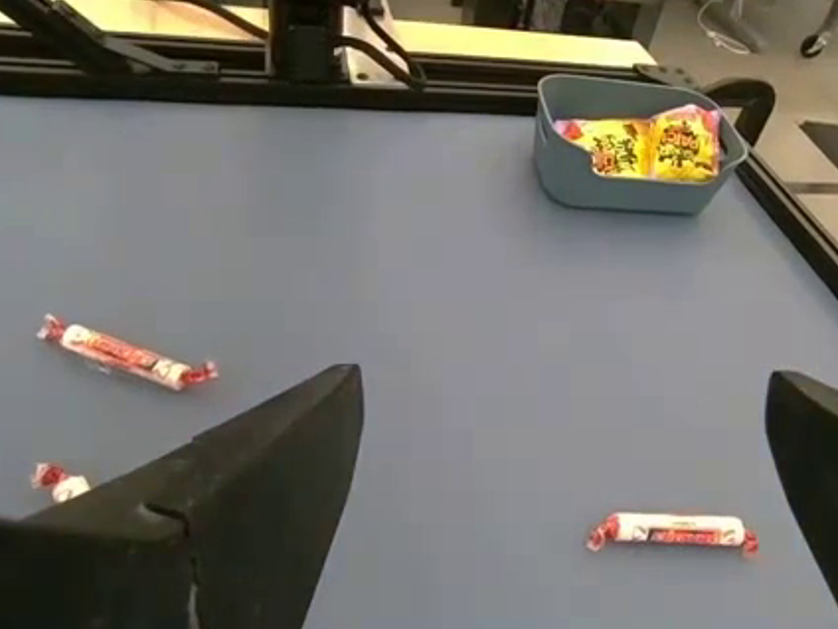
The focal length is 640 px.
Hey, is the teal bin at (578, 97) within 100 centimeters of your fingertips right now?
yes
